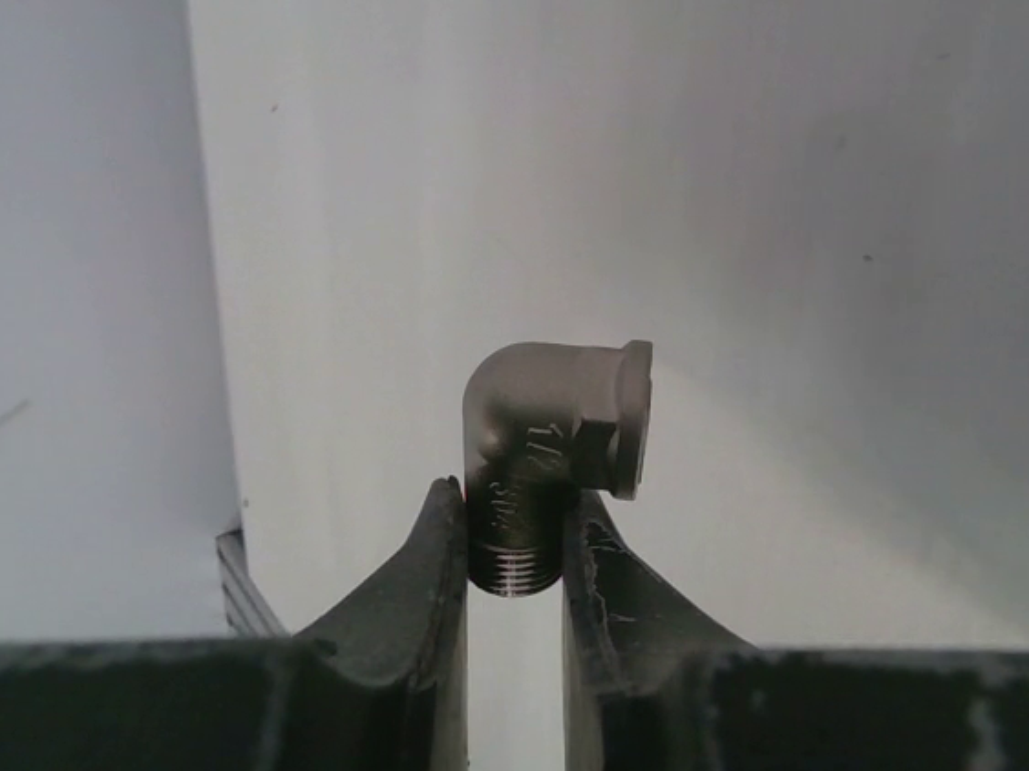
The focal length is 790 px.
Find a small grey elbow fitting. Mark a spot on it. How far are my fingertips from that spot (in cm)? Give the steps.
Where the fingertips would meet: pixel (522, 502), depth ≈ 14.9 cm
Small grey elbow fitting: pixel (556, 404), depth ≈ 13.0 cm
Forward = object depth - fingertip depth = 13.0 - 14.9 = -1.9 cm
Right of the fingertips ≈ 0.6 cm
Down from the fingertips ≈ -1.8 cm
Total distance = √(forward² + right² + down²) = √((-1.9)² + 0.6² + (-1.8)²) = 2.7 cm
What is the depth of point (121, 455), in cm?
52.0
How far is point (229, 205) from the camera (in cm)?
40.9
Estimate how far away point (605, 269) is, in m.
0.188
